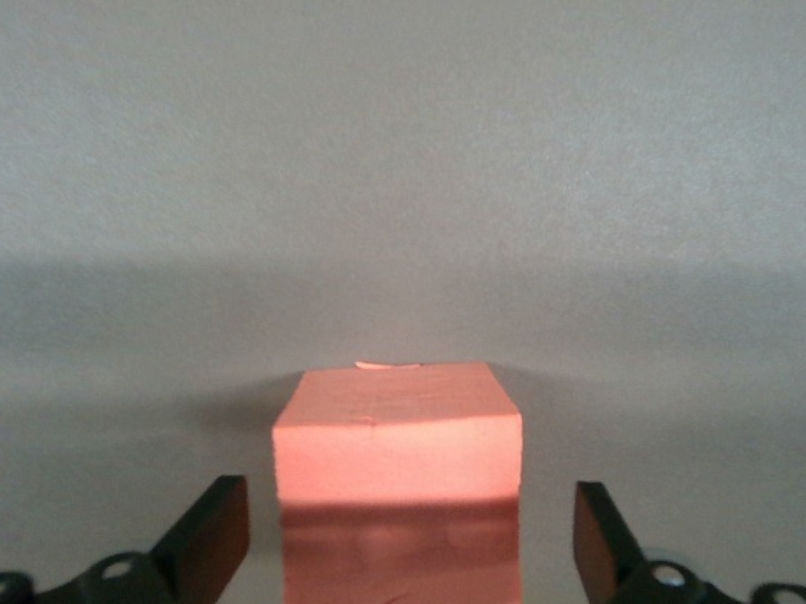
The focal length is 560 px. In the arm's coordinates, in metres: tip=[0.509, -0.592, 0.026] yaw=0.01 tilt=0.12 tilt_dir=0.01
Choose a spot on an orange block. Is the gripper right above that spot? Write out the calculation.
Orange block: at (397, 447)
Going straight down, the gripper lands at: (412, 512)
Gap right in the picture ≈ -0.004 m
Gap up in the picture ≈ 0.029 m
Picture right, in the arm's axes = (cos(yaw), sin(yaw)) = (cos(0.01), sin(0.01)) = (1.000, 0.010)
Picture up, in the arm's axes = (-sin(yaw), cos(yaw)) = (-0.010, 1.000)
Move = gap right · picture right + gap up · picture up = -0.004 · (1.000, 0.010) + 0.029 · (-0.010, 1.000) = (-0.004, 0.029) m
New position = tip + move = (0.509, -0.592) + (-0.004, 0.029) = (0.505, -0.563) m
Length of the move = √((-0.004)² + 0.029²) = 0.029 m
Lined up (within 0.02 m)? 0.029 ≥ 0.02, so no
